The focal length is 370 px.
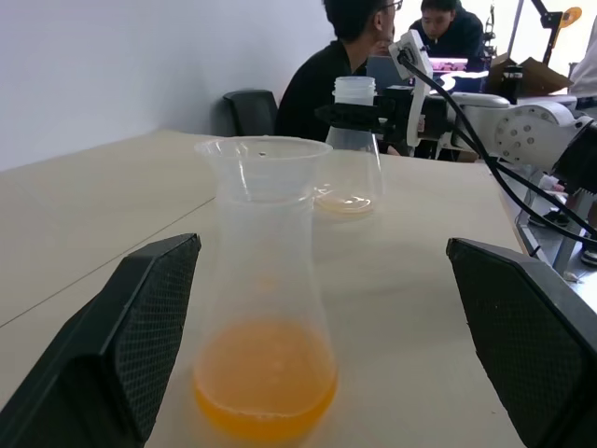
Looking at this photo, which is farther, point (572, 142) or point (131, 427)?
point (572, 142)

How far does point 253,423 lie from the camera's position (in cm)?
19.4

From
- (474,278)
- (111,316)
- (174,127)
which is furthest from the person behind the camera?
(174,127)

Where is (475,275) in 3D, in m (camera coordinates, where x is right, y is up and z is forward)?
(0.042, -0.012, 0.086)

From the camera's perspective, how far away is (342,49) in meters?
1.03

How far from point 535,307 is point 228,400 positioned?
18.1 cm

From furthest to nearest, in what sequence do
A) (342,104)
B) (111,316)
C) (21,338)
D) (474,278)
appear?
(342,104) > (21,338) > (474,278) > (111,316)

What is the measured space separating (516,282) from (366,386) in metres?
0.17

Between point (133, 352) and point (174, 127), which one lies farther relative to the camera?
point (174, 127)

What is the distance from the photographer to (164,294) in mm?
75

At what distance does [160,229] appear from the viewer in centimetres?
42.2

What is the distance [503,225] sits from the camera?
18.17 inches

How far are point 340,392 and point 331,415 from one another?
0.02 m

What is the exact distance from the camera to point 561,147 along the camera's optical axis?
303 millimetres

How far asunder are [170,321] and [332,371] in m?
0.17

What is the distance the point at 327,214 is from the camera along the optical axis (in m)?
0.46

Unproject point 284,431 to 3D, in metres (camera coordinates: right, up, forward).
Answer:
(-0.007, -0.110, 0.193)

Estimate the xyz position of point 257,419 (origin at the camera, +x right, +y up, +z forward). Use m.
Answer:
(-0.022, -0.104, 0.196)

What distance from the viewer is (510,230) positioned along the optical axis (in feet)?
1.47

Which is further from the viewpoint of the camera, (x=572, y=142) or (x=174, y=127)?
(x=174, y=127)

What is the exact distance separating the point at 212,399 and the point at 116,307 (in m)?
0.17

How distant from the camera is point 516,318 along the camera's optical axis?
0.07 meters

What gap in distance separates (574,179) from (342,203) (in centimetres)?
23.2
